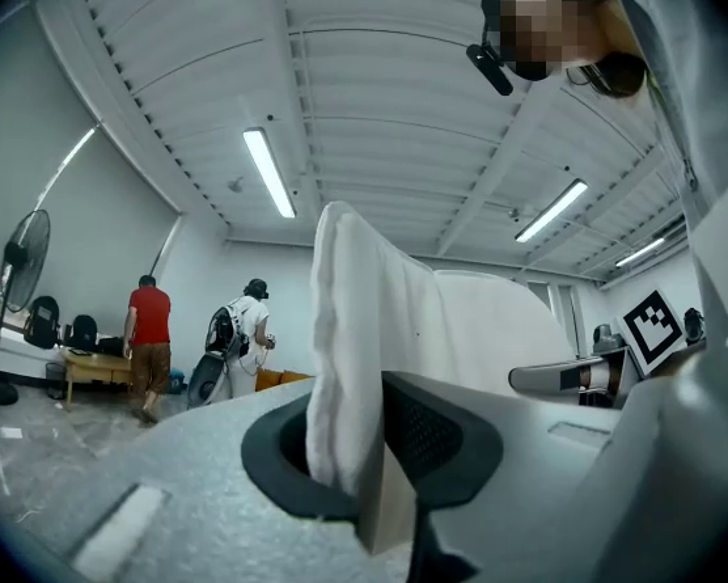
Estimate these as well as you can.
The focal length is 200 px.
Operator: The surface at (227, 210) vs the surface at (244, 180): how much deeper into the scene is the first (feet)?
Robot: 2.0 ft
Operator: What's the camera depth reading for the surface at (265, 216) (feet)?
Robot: 9.5 ft
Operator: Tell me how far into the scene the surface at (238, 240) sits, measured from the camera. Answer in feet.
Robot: 10.6 ft
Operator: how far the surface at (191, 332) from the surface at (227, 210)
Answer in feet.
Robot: 7.0 ft
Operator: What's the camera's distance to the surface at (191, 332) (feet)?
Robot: 8.8 ft
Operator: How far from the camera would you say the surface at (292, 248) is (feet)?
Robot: 11.0 ft
